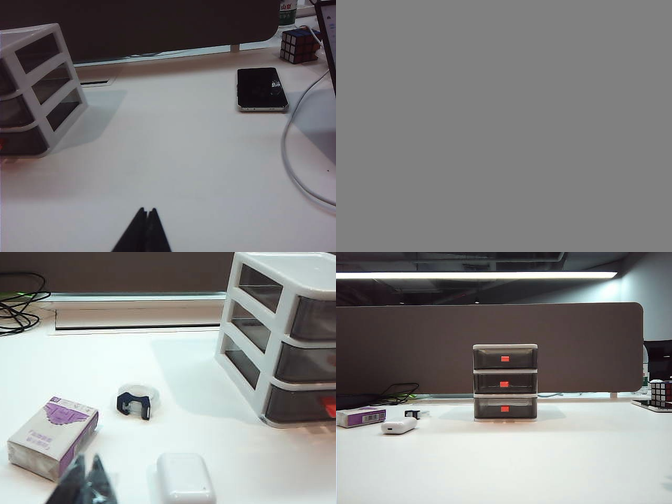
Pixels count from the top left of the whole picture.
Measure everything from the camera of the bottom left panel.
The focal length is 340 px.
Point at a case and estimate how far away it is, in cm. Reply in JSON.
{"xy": [185, 481], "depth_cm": 27.7}
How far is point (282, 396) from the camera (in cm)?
35.5
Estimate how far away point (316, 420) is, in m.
0.374
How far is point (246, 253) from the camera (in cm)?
43.4
